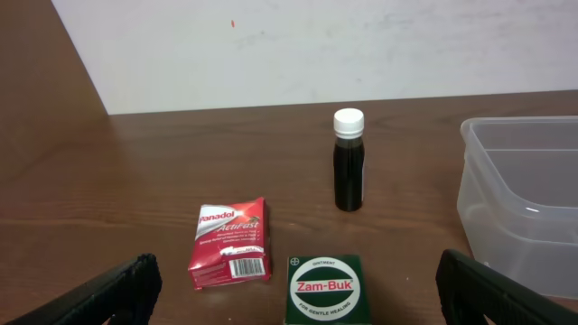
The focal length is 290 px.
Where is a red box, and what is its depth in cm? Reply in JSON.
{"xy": [230, 243], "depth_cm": 27.1}
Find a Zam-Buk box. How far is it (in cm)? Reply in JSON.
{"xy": [325, 289], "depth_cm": 23.4}
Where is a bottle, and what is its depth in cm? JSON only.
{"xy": [349, 160], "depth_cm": 30.4}
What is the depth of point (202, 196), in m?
0.393
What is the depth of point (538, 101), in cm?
51.2
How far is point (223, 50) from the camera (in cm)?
57.6
